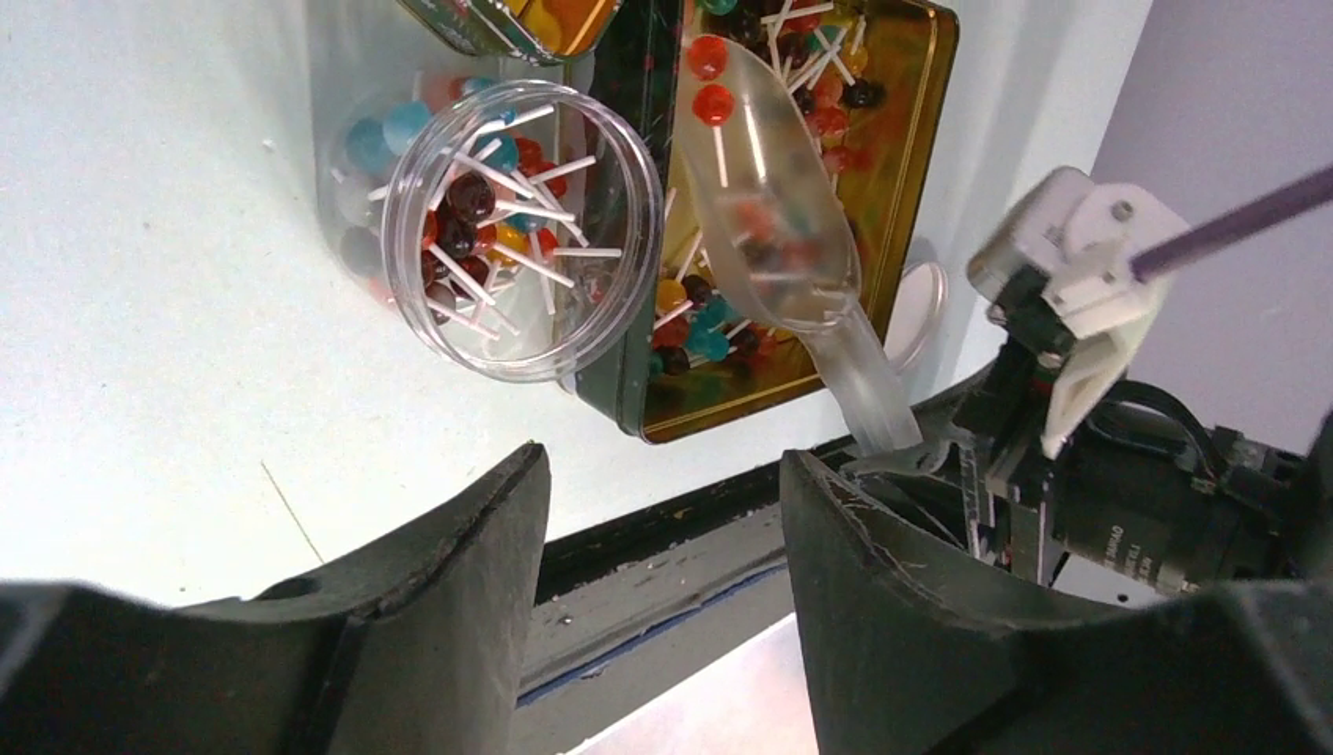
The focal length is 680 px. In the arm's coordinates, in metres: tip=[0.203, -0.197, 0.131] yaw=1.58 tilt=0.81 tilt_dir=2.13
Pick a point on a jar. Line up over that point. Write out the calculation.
Jar: at (566, 294)
Going straight down, the gripper lands at: (495, 351)
Gap right in the picture: about 0.042 m
Gap up in the picture: about 0.000 m
Picture right, in the arm's axes = (cos(yaw), sin(yaw)) = (cos(1.58), sin(1.58)) = (-0.009, 1.000)
Picture up, in the arm's axes = (-sin(yaw), cos(yaw)) = (-1.000, -0.009)
Move = gap right * picture right + gap up * picture up = 0.042 * (-0.009, 1.000) + 0.000 * (-1.000, -0.009) = (0.000, 0.042) m
New position = tip + move = (0.203, -0.197) + (0.000, 0.042) = (0.203, -0.155) m
Distance to move = sqrt(0.000^2 + 0.042^2) = 0.042 m
Lined up already (within 0.02 m)? 0.042 >= 0.02, so no
